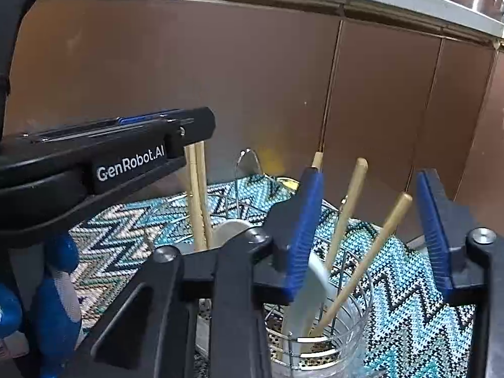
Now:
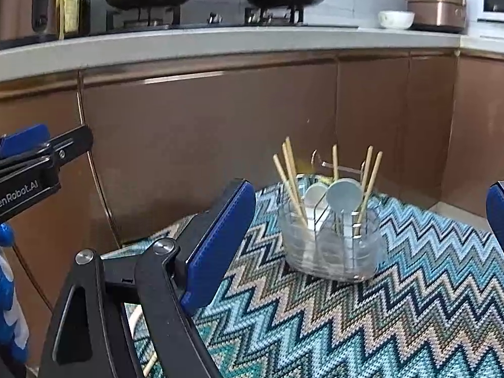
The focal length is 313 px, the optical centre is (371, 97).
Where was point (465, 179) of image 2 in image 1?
[479, 201]
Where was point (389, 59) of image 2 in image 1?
[414, 29]
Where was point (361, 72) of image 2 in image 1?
[373, 38]
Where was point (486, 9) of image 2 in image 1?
out of view
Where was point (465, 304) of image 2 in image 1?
out of view
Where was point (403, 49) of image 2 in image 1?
[432, 20]
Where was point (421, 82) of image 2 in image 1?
[450, 71]
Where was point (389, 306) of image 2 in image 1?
out of view
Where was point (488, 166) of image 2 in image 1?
out of view
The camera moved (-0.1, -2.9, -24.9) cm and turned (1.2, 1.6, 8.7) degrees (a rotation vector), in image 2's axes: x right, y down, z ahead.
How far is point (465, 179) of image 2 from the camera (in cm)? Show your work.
In image 1: (479, 201)
Lens distortion: too large to triangulate
Depth by eye ≈ 121.5 cm
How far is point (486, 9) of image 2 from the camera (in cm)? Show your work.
In image 1: out of view, so can't triangulate
Depth by eye ≈ 158.0 cm
